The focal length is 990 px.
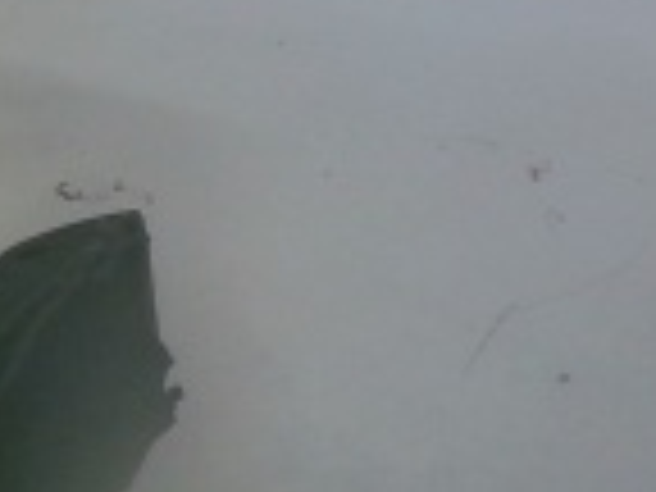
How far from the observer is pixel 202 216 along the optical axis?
276mm

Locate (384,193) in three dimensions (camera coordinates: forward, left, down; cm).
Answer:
(27.5, -1.6, -1.5)

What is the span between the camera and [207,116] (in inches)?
12.81

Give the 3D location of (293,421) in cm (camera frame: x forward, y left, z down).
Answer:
(20.5, 0.6, 3.5)

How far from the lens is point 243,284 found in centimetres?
24.7

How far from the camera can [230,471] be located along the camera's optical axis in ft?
0.644

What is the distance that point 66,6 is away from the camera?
0.423 m

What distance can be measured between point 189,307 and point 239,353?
0.88 inches

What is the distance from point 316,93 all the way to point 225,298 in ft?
0.368

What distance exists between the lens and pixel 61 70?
0.368 meters

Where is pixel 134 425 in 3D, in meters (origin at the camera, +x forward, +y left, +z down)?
(0.089, 0.016, 0.015)

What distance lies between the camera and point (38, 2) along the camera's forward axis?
1.418 ft

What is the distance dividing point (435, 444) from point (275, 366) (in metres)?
0.042

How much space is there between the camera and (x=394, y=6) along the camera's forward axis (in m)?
0.396

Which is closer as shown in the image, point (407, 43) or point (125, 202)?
point (125, 202)

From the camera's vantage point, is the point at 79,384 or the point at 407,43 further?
the point at 407,43

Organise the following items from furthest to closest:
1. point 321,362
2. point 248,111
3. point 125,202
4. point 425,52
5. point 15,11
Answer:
1. point 15,11
2. point 425,52
3. point 248,111
4. point 125,202
5. point 321,362

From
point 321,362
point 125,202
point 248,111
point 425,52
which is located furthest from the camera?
point 425,52

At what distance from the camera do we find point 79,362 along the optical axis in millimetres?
79

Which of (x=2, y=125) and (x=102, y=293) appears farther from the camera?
(x=2, y=125)

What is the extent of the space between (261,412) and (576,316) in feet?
0.237

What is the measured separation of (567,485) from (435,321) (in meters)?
0.056

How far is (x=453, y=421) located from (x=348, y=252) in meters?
0.067
